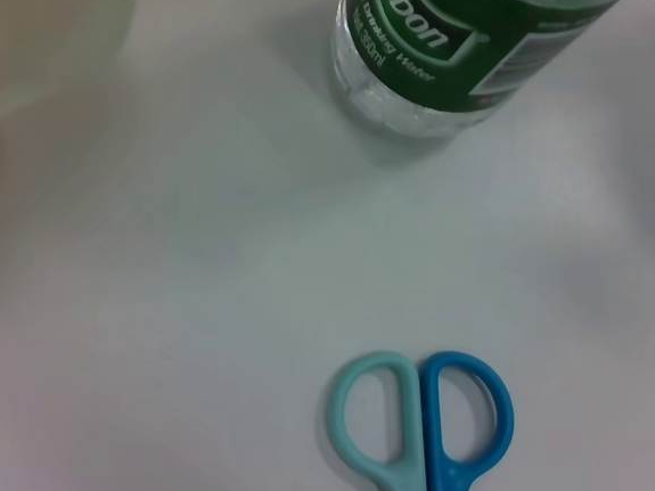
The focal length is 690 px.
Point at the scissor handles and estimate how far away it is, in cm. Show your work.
Location: (416, 424)
Edge pixels: (326, 427), (514, 427)
Span in pixels = 514 - 326 = 188 px
Physical span ≈ 5.5 cm
Distance from the camera = focal length · physical span / span in pixels = 690 · 5.5 / 188 = 20.2 cm
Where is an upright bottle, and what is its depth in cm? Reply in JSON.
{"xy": [461, 37], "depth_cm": 17.1}
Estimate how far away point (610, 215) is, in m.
0.23
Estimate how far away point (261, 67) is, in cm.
22.4
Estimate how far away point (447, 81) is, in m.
0.19
